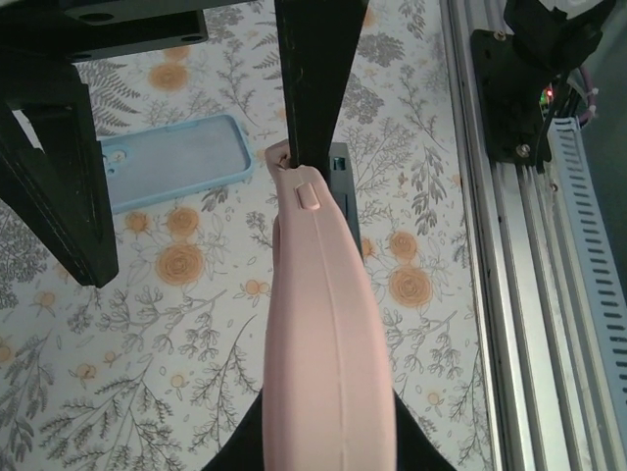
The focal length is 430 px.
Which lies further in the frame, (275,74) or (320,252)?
(275,74)

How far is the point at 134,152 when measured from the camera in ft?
1.32

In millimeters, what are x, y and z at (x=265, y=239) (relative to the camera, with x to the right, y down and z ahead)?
(-44, 4, 384)

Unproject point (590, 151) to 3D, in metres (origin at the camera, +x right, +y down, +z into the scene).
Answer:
(0.319, -0.096, 0.480)

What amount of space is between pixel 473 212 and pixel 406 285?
0.11 m

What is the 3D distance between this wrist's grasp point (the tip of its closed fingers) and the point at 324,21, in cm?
8.4

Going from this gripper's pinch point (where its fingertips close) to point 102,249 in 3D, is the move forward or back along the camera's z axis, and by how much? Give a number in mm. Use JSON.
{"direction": "forward", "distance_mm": 50}

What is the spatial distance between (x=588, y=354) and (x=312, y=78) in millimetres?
390

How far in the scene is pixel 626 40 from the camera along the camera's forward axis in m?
0.58

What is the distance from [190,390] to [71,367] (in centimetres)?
9.0

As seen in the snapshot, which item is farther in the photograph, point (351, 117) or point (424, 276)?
point (351, 117)

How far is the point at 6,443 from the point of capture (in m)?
0.29

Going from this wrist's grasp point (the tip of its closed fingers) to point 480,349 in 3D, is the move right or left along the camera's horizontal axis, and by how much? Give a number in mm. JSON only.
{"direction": "right", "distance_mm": 142}

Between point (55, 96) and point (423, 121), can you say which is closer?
point (55, 96)

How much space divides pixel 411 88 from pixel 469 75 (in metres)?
0.08

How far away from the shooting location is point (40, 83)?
13.1 cm

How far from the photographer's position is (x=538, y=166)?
0.46 metres

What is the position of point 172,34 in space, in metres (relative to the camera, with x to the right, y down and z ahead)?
(-0.046, -0.066, 0.139)

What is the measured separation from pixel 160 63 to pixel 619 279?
52.2 centimetres

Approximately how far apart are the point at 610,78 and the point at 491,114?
0.697ft

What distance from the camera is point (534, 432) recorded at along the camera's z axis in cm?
34.1

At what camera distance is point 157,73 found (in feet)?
1.48

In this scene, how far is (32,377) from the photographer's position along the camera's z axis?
311mm

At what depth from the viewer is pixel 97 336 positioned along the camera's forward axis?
330mm

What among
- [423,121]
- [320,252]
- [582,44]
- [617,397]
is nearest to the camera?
[320,252]

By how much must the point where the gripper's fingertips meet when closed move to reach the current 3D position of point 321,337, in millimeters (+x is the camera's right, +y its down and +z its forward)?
(-2, -20, -37)

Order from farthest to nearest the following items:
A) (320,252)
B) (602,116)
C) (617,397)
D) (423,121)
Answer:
(602,116)
(423,121)
(617,397)
(320,252)
